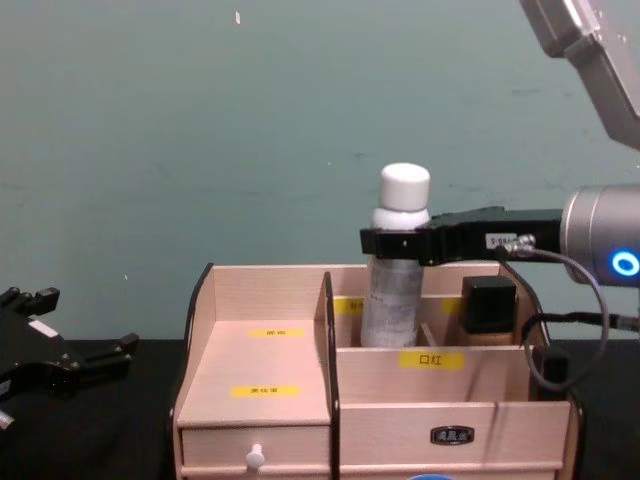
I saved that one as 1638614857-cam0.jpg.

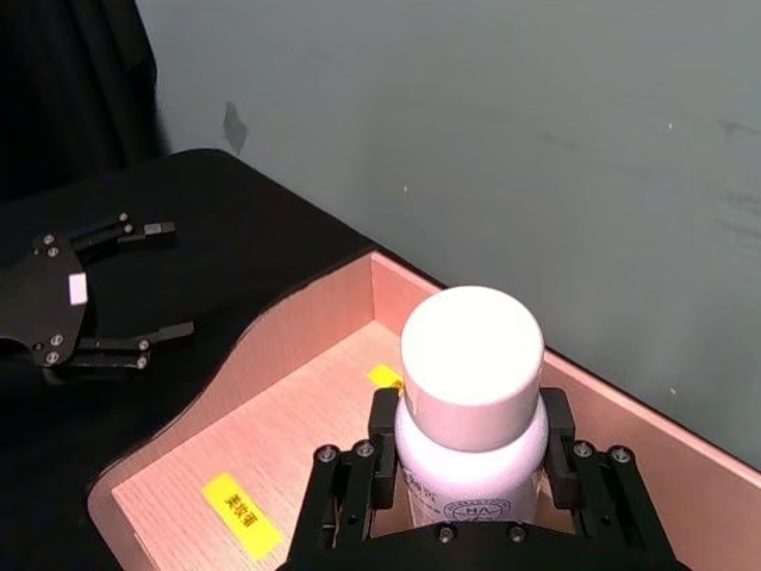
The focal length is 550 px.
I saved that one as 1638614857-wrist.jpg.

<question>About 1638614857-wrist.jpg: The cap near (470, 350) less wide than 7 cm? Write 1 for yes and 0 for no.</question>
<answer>1</answer>
